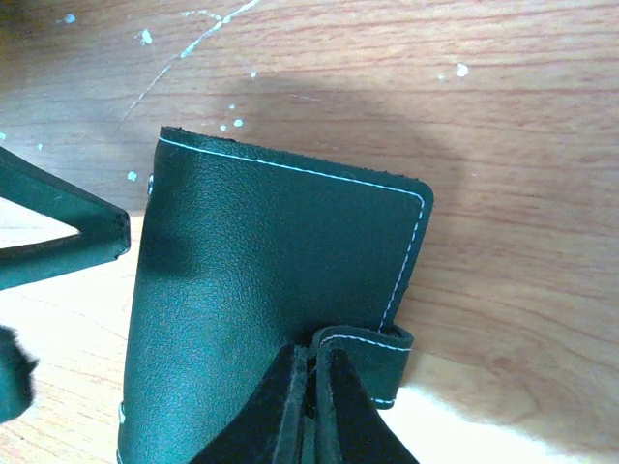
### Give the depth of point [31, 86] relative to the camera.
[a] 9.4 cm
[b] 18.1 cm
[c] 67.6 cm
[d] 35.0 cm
[b] 18.1 cm

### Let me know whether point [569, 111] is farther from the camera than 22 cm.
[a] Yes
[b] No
[b] No

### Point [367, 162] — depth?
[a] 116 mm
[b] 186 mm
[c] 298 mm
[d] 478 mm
[a] 116 mm

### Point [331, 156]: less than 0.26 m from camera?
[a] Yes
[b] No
[a] Yes

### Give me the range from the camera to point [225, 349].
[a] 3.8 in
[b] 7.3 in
[a] 3.8 in

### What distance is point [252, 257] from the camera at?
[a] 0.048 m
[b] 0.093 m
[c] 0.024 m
[b] 0.093 m

